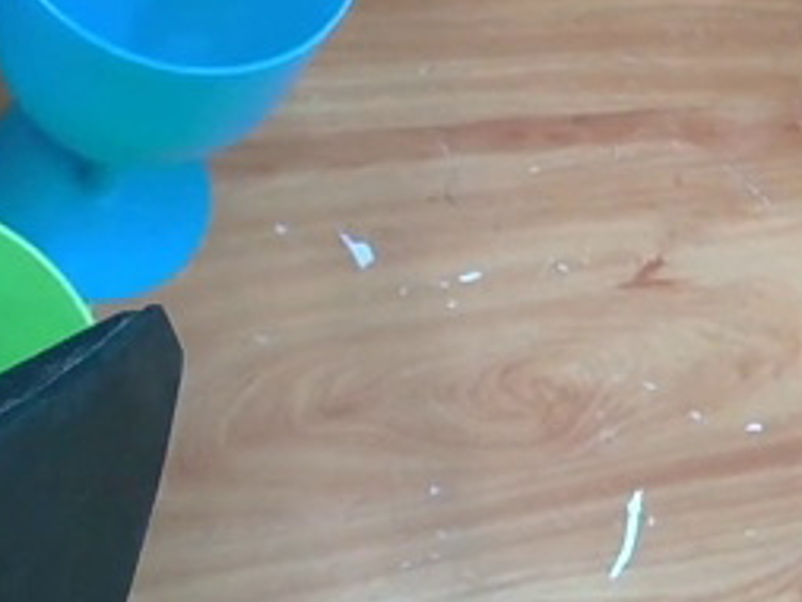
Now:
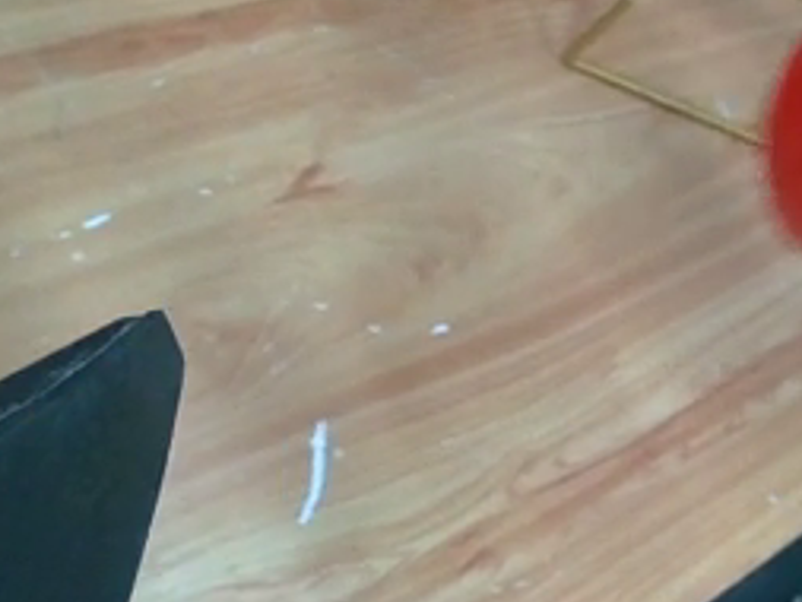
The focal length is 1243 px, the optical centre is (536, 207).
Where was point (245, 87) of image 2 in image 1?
[606, 183]
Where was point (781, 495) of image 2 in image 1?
out of view
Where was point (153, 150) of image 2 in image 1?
[524, 225]
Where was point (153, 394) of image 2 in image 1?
on the gripper
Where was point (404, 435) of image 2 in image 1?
[710, 518]
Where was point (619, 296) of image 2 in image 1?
out of view
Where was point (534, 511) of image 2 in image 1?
out of view
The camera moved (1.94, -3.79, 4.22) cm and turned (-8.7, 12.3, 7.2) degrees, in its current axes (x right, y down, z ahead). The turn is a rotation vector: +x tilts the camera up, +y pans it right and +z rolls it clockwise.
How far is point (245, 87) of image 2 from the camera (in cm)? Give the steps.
Same point in image 1: (606, 183)
Lens distortion: small
With the camera's turn undone = (606, 183) rotated by (8.7, -12.3, -7.2) degrees = (321, -1)
Parallax in y = -1 − 87 = -88 px
Pixels from centre = -1 − 207 = -208 px
Depth = (focal length × move down − pixels from centre × move ahead) ÷ parallax = (1243 × (-3.79) − (-208) × 4.22) ÷ (-88) = (-4710.97 − (-877.76)) ÷ (-88) = -3833.21 ÷ (-88) = 43.6 cm
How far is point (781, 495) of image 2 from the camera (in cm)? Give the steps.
Same point in image 1: out of view, so can't triangulate
Depth by eye ≈ 51.4 cm
